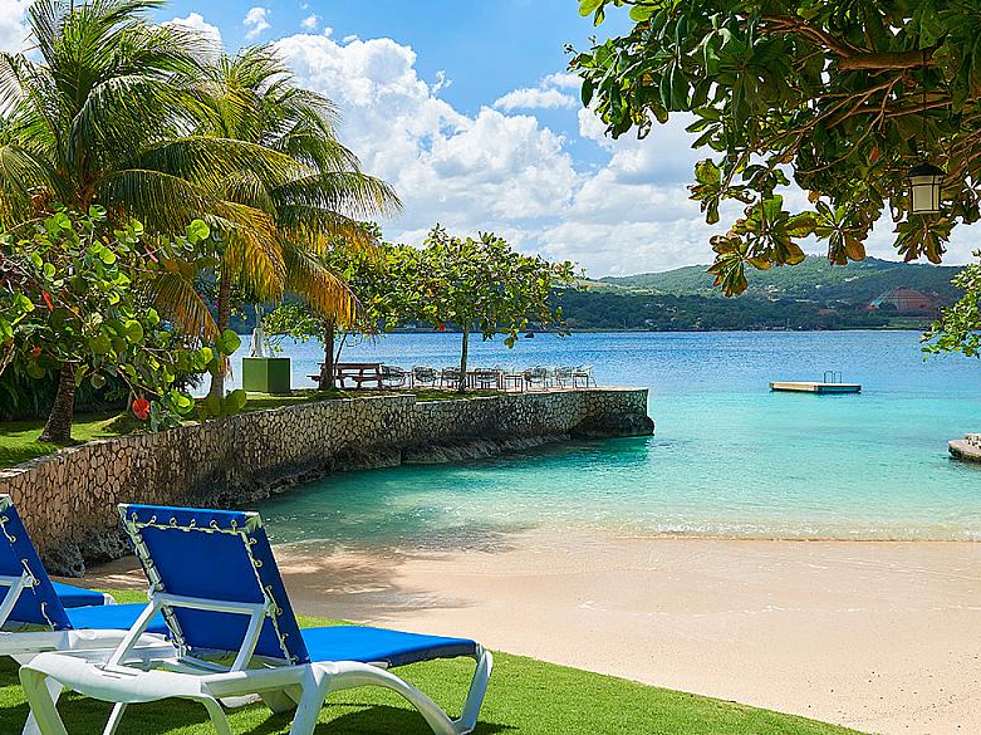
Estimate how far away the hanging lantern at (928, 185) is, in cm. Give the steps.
Opposite edges: (924, 162), (924, 215)
Actual size ≈ 25.4 cm
Apparent size = 215 - 162 = 53 px
Focal length ≈ 1160 px
Depth = focal length × actual size / apparent size = 1160 × 25.4 / 53 = 555.9 cm
